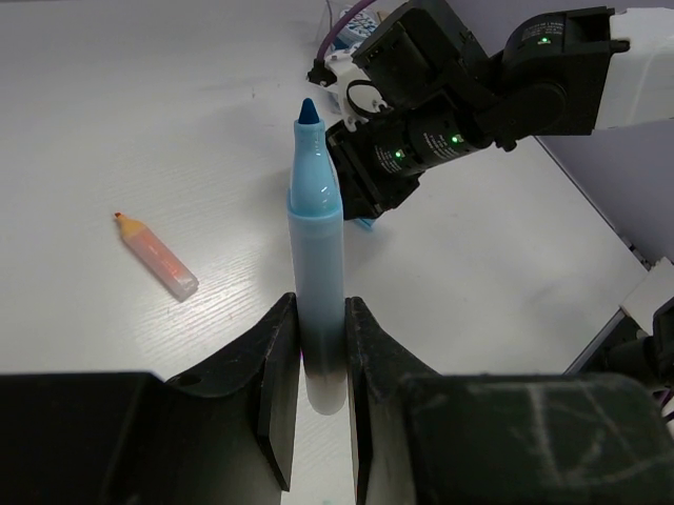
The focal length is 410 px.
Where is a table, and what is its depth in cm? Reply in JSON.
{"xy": [116, 305], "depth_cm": 35.2}
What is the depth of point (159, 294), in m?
0.370
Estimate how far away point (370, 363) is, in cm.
8.5
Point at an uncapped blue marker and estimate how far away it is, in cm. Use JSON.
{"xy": [317, 254], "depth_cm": 10.7}
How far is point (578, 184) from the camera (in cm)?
73.2
